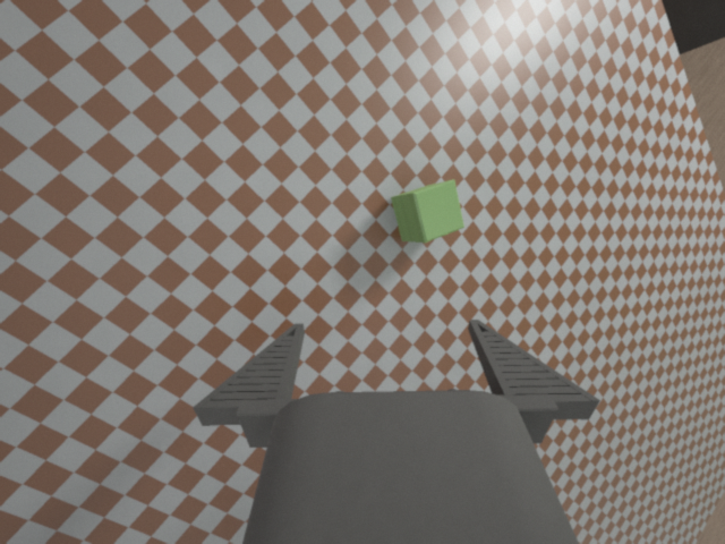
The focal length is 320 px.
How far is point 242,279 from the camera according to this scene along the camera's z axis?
0.556 ft

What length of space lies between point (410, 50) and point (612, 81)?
7.36 inches

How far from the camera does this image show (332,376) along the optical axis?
0.196 meters

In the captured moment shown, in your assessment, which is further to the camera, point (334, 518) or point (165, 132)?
point (165, 132)

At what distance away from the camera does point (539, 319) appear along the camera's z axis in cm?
25.9

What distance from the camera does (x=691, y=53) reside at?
1.676 m

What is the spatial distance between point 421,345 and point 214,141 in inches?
6.83

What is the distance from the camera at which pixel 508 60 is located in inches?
8.48

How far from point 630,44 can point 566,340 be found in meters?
0.248

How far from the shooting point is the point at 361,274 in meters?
0.195

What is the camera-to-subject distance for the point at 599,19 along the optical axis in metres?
0.242

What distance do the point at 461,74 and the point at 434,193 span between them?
0.300 ft

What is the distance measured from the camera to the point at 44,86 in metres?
0.131

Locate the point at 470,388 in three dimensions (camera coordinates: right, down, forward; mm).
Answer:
(82, 88, 241)

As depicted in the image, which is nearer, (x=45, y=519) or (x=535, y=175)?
(x=45, y=519)

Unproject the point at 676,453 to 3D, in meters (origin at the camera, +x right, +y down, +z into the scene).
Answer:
(0.375, 0.217, 0.378)

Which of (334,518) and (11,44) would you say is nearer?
(334,518)
